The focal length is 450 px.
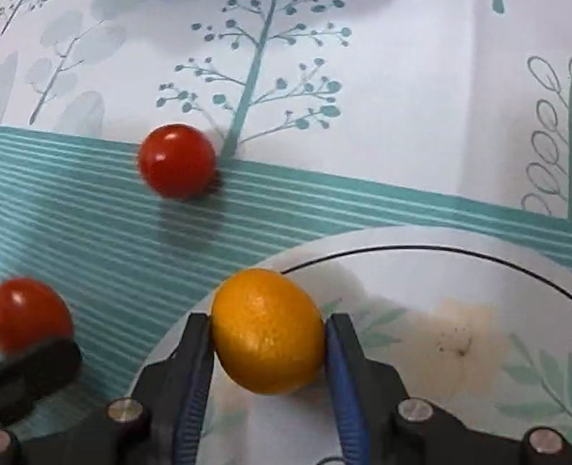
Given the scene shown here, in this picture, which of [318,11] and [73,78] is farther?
[73,78]

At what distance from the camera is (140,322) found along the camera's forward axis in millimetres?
153

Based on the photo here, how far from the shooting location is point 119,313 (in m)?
0.16

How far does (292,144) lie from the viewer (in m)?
0.16

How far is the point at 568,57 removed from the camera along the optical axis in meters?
0.14

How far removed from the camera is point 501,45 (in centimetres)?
14.7

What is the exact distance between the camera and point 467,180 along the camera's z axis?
0.450 feet

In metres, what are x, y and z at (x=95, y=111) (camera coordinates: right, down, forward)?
(-0.091, -0.057, 0.192)

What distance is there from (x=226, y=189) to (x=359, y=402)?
9.8 cm

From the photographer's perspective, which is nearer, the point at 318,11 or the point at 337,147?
the point at 337,147

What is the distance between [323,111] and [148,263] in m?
0.09

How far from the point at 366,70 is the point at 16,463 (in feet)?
0.54

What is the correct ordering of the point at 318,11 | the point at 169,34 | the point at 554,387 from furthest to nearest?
the point at 169,34, the point at 318,11, the point at 554,387

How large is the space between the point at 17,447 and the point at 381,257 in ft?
0.37

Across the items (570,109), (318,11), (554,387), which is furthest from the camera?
(318,11)

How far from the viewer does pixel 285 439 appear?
0.13 metres

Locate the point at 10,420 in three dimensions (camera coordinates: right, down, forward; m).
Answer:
(-0.077, 0.054, 0.100)

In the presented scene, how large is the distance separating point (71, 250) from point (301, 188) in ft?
0.33

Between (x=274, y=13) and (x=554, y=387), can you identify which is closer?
(x=554, y=387)

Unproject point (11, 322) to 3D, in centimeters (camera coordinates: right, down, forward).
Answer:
(-8.6, 2.9, 11.9)

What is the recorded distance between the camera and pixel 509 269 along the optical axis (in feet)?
0.41

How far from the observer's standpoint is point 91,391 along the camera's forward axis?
0.15m

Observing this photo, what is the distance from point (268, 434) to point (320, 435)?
17 millimetres
